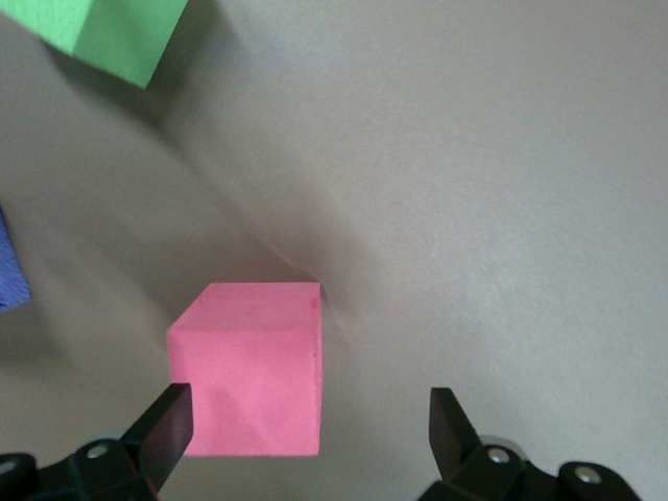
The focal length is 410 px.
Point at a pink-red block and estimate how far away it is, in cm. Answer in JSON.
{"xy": [246, 343], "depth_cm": 15.3}
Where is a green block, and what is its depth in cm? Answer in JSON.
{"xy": [119, 37], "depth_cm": 15.3}
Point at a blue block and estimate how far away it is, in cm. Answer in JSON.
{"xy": [15, 291], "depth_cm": 20.6}
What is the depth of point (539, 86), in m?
0.193
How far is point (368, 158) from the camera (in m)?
0.200
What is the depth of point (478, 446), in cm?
11.2
